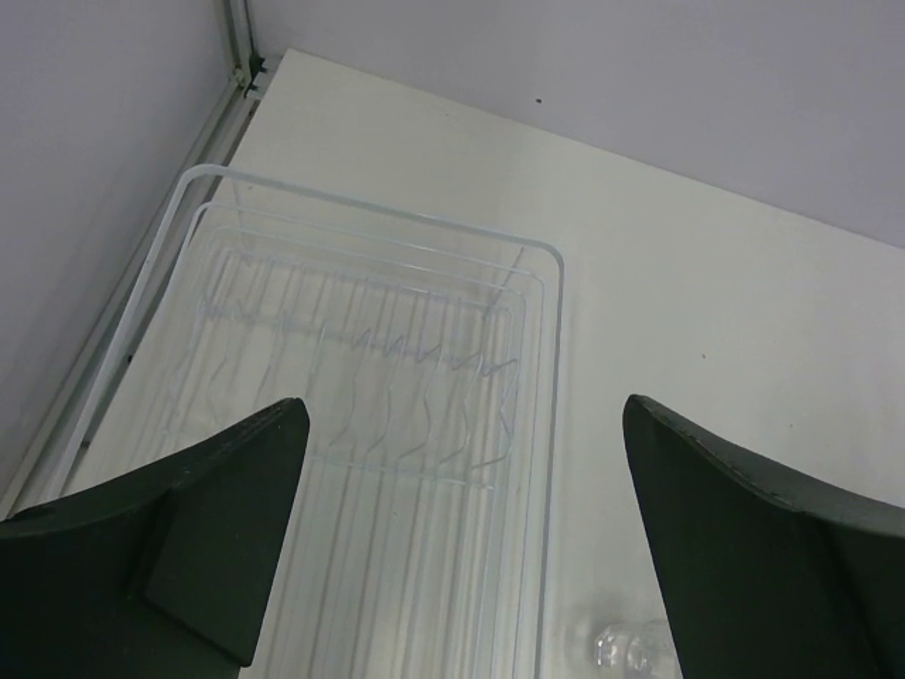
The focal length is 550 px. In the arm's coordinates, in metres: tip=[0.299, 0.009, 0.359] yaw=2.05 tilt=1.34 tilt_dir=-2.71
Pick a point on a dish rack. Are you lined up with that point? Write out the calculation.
Dish rack: pixel (410, 326)
Where the gripper would land if lowered vertically: (375, 545)
Gap right in the picture ≈ 0.017 m
Gap up in the picture ≈ 0.198 m
Picture right, in the arm's axes = (cos(yaw), sin(yaw)) = (cos(2.05), sin(2.05)) = (-0.461, 0.887)
Picture up, in the arm's axes = (-sin(yaw), cos(yaw)) = (-0.887, -0.461)
Move = gap right · picture right + gap up · picture up = 0.017 · (-0.461, 0.887) + 0.198 · (-0.887, -0.461) = (-0.183, -0.076) m
Goal = tip + move = (0.299, 0.009) + (-0.183, -0.076) = (0.116, -0.067) m
Distance to move = √((-0.183)² + (-0.076)²) = 0.198 m
Lined up (within 0.02 m)? 0.198 ≥ 0.02, so no
